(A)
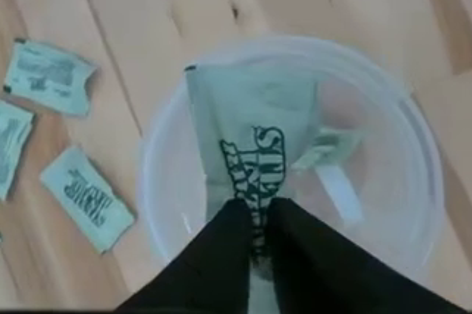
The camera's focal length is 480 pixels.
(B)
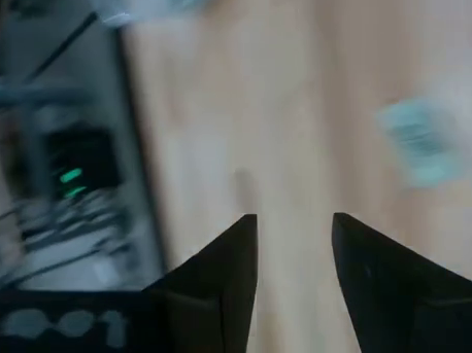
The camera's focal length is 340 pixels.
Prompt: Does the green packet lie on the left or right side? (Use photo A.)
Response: Left.

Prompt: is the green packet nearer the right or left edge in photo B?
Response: Right.

